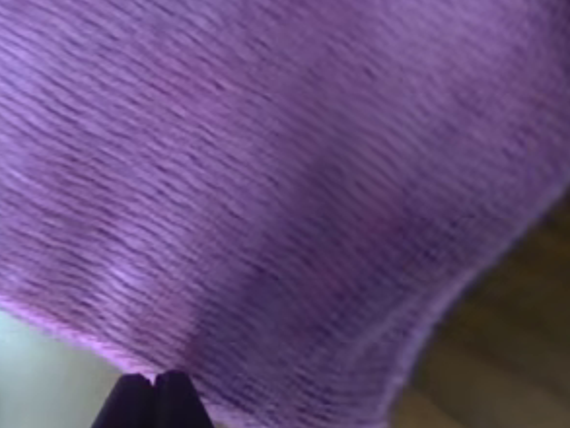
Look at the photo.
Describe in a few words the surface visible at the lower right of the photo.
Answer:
A brown, wood-like surface
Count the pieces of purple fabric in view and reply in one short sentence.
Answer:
There is one piece of purple fabric in view.
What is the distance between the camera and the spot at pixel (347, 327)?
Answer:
approx. 111 millimeters
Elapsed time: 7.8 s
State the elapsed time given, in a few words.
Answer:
7.8 s
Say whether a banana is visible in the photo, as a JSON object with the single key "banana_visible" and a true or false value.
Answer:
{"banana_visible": false}
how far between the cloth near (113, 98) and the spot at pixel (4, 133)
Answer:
approx. 20 millimeters
